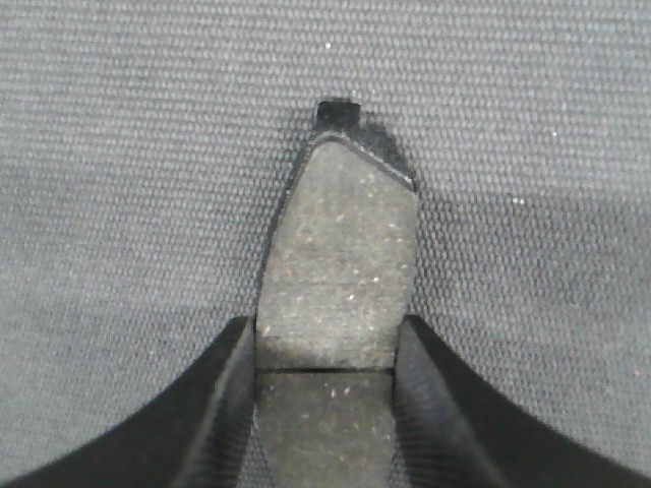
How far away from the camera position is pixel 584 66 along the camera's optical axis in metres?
0.113

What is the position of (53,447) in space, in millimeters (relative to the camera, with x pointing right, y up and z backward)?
(-83, -68, -155)

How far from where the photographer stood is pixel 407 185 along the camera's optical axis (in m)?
0.105

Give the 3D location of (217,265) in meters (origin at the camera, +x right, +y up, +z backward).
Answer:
(-0.029, -0.010, -0.135)

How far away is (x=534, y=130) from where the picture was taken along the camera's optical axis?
117 millimetres

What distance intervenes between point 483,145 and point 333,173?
0.040m

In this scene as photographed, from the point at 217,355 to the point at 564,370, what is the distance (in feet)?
0.290

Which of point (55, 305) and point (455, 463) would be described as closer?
point (455, 463)

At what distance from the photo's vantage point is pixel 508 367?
130mm

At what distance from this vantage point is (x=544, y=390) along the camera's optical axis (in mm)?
131

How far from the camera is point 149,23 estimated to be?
123mm

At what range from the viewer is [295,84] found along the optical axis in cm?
12.2

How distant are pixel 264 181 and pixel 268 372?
0.047 m

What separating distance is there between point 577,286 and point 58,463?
4.48 inches

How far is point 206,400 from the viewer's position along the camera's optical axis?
3.14 inches

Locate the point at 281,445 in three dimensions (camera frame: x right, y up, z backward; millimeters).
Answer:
(-10, -51, -118)

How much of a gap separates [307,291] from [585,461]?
6.1 cm

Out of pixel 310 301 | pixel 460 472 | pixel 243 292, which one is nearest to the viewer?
pixel 460 472

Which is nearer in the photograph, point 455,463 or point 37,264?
point 455,463

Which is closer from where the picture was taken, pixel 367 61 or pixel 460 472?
pixel 460 472

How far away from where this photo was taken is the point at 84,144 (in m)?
0.132

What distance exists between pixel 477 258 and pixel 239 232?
0.061 metres

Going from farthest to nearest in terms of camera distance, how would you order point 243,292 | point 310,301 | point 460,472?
1. point 243,292
2. point 310,301
3. point 460,472
